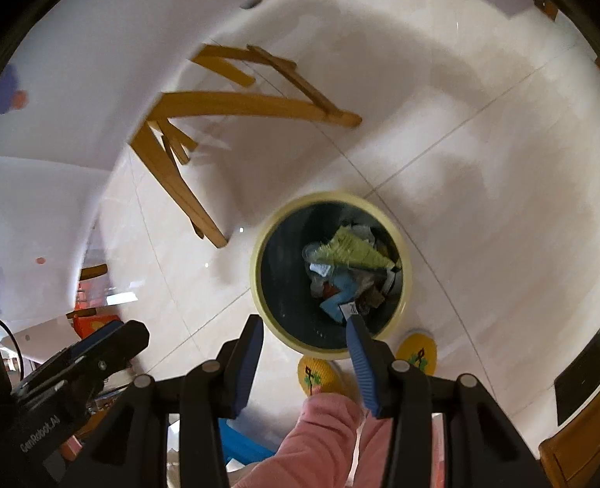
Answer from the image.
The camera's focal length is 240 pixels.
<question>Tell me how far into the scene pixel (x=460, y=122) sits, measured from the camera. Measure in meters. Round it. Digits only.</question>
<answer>0.44</answer>
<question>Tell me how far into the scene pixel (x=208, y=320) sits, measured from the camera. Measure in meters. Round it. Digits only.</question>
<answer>0.73</answer>
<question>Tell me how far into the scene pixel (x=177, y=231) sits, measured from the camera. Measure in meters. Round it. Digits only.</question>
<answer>0.80</answer>
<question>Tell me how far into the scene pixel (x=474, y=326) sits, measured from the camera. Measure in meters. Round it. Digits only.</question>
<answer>0.43</answer>
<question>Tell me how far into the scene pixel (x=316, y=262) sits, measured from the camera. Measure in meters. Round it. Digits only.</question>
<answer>0.48</answer>
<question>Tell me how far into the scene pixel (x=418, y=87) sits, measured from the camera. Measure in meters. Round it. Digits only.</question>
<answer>0.48</answer>
